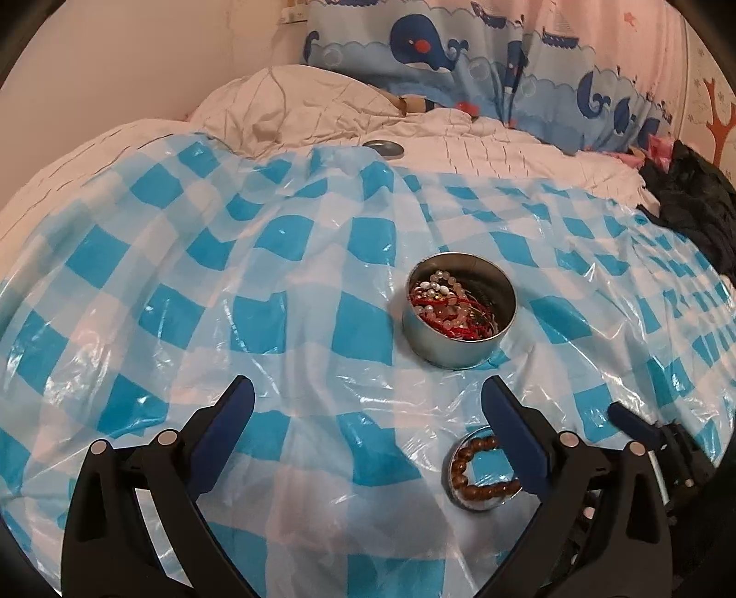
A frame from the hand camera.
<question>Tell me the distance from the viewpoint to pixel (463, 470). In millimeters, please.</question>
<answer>around 167 mm</answer>
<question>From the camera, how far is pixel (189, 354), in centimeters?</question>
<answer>around 21.3 cm</answer>
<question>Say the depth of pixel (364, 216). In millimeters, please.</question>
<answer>around 315 mm</answer>
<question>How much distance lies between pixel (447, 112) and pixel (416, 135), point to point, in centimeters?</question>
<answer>around 22.8 cm</answer>
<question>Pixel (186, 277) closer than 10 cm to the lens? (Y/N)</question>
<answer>N</answer>
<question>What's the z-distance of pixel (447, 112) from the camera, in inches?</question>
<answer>around 30.5 in</answer>
